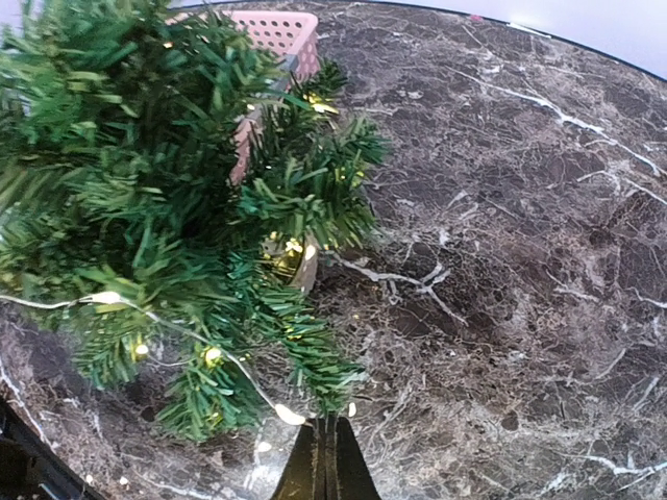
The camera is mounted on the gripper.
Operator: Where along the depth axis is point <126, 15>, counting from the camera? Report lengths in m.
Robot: ~0.070 m
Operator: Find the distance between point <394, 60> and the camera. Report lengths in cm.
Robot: ~37.3 cm
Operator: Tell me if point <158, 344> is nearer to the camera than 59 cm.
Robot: Yep
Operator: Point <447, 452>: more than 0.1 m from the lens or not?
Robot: Yep
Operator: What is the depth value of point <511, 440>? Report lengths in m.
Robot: ~0.237 m
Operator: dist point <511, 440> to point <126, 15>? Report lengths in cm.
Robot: ~34.3 cm
